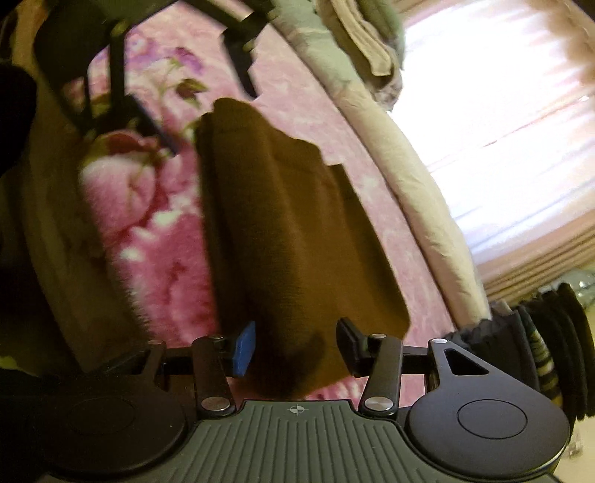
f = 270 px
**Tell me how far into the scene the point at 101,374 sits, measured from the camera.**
0.059 metres

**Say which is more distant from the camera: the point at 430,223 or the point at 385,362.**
the point at 430,223

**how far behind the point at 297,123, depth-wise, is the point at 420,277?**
0.177 metres

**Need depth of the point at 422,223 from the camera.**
0.680 metres

